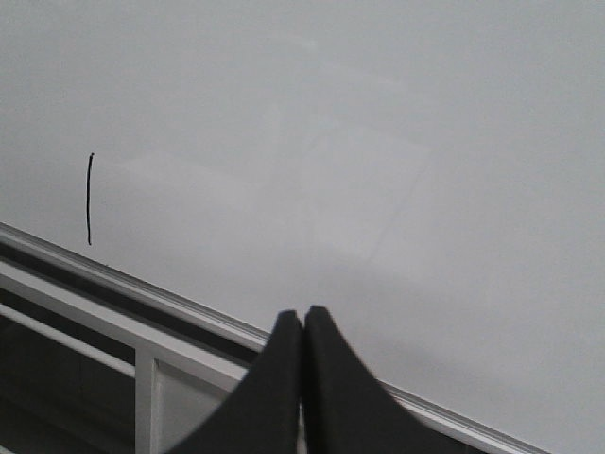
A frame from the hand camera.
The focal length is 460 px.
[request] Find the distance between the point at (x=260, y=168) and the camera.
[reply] That's 11.8 inches.
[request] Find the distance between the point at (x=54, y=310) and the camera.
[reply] That's 16.9 inches.
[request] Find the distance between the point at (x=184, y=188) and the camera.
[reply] That's 12.9 inches.
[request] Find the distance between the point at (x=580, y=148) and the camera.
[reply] That's 9.2 inches.
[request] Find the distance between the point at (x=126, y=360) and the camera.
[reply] That's 17.3 inches.
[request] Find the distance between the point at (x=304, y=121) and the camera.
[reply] That's 10.9 inches.
